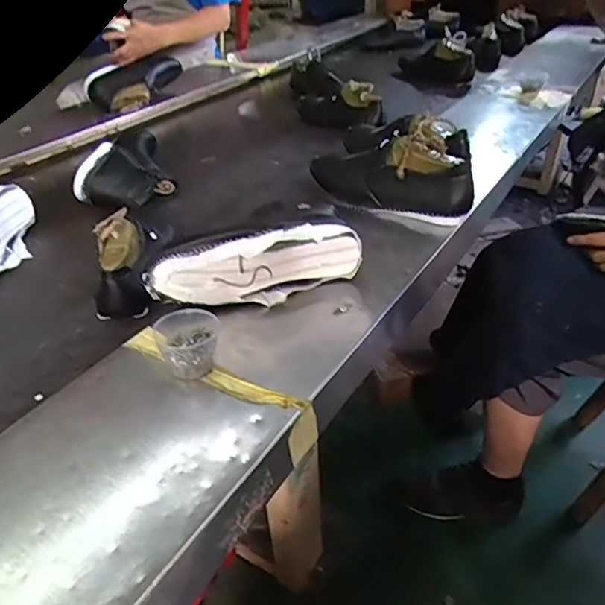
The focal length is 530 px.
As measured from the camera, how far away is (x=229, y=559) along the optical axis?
3.421 ft

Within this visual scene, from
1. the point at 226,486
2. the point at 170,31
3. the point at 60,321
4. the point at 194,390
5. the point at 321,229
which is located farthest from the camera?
the point at 170,31

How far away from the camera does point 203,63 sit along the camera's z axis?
6.017 ft

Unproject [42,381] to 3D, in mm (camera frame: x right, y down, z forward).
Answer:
(-295, 89, 597)

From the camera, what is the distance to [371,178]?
806 millimetres

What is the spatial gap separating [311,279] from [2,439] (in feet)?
1.184

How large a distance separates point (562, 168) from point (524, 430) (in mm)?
1672

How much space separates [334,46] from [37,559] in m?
2.156

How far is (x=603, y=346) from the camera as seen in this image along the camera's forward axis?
0.833 m

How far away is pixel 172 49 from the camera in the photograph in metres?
1.759

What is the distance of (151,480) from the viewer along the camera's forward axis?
43.6 cm

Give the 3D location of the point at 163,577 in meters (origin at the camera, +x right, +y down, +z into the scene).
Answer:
(-0.097, 0.192, 0.368)

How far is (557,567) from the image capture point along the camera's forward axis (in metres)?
1.075

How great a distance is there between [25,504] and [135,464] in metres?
0.086

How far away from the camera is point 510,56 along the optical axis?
5.604ft

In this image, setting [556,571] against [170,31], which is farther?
[170,31]

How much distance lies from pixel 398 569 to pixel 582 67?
1.366m

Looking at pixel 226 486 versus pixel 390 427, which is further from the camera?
pixel 390 427

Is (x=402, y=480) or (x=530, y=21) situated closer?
(x=402, y=480)

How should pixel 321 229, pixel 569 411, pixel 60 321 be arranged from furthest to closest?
pixel 569 411, pixel 60 321, pixel 321 229

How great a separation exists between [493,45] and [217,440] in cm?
171.6

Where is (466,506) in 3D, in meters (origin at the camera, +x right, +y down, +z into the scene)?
(0.351, 0.435, 1.125)

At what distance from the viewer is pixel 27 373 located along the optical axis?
604 millimetres
